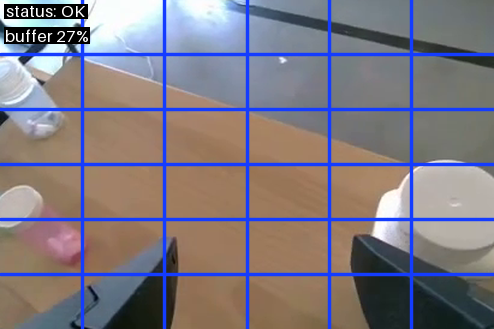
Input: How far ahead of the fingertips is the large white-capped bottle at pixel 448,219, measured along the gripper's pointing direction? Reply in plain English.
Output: Roughly 33 mm ahead of the tips.
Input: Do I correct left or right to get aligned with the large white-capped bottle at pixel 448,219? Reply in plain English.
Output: The answer is right.
